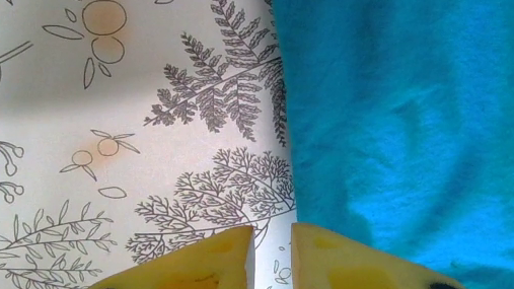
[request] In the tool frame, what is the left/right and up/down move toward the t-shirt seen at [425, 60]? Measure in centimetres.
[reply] 5.7 to the right, then 2.1 up
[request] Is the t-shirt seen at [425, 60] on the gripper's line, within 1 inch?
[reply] No
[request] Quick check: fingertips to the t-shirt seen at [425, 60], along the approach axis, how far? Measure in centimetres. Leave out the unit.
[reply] 6.8
